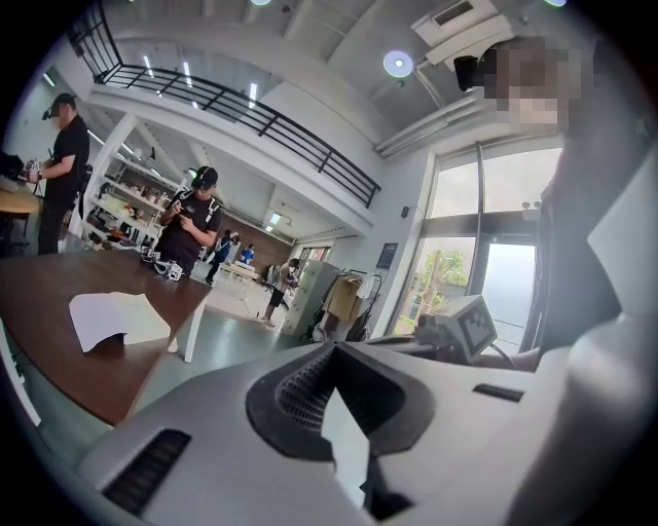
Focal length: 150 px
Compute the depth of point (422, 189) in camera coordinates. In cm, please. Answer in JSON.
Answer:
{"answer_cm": 229.7}
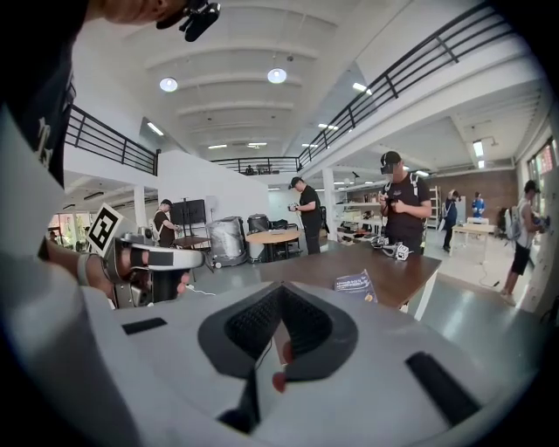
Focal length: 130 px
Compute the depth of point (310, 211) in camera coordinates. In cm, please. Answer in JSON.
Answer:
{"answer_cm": 212.4}
